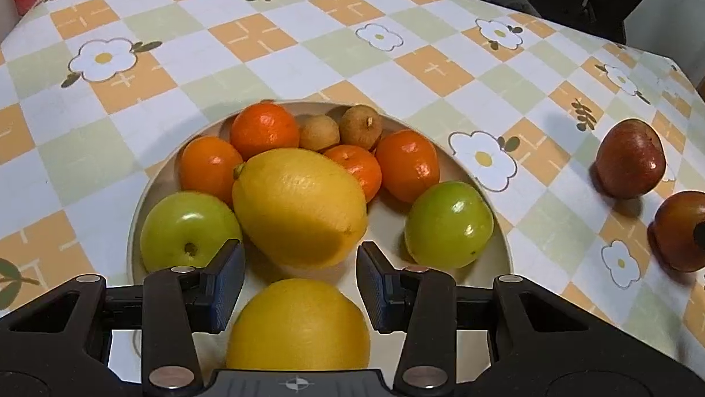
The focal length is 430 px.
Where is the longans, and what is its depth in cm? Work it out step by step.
Position in the image: (355, 124)
Edge pixels: (339, 120), (381, 132)
Size in the image = √((381 - 339)² + (132 - 120)²) = 44 px
Physical size ≈ 2.5 cm
Distance from the camera = focal length · physical size / size in the image = 430 · 2.5 / 44 = 24.4 cm
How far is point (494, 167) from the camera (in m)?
0.28
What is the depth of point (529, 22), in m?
0.46
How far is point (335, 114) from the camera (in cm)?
26.5
